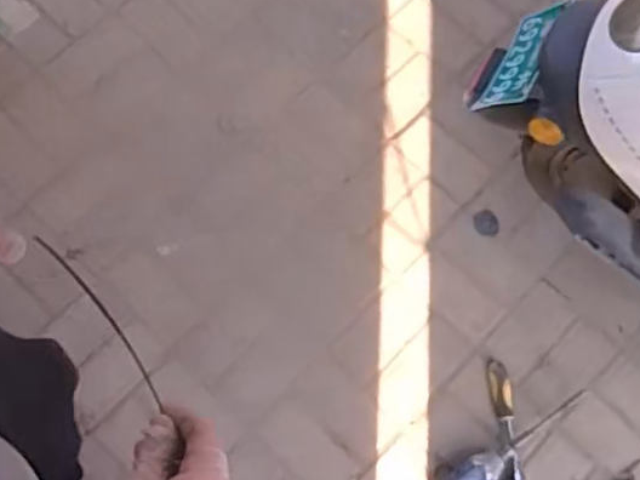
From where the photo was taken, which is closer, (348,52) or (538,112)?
(538,112)

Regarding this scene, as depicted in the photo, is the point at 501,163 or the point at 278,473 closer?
the point at 278,473

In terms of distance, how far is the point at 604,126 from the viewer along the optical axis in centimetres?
98.1

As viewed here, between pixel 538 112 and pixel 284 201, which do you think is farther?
pixel 284 201

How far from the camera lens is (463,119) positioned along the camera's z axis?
1.524 m

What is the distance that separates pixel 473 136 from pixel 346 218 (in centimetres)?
30.5

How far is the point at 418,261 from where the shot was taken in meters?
1.442

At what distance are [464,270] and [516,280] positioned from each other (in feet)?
0.319

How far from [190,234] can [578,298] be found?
2.368 feet

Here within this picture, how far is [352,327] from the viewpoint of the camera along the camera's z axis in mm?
1378

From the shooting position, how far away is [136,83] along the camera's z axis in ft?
5.091

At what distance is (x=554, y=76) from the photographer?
105.0 cm

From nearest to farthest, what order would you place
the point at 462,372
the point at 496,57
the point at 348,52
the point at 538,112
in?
the point at 538,112 → the point at 496,57 → the point at 462,372 → the point at 348,52

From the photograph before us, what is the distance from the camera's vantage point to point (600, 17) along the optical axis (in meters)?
1.011

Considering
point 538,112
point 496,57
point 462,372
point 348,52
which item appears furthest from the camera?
point 348,52

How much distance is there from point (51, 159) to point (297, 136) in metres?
0.459

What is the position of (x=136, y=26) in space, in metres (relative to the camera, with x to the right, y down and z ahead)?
(-0.368, -0.428, 1.594)

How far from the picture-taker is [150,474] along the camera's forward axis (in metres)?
0.464

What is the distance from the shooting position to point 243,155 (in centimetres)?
149.5

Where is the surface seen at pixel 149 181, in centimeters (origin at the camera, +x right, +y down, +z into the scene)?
(-31.5, -10.7, 145.6)

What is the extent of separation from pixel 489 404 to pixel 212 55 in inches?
34.30

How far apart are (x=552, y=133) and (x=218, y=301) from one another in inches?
25.74

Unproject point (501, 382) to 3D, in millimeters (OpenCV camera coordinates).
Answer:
(323, 254, 1348)
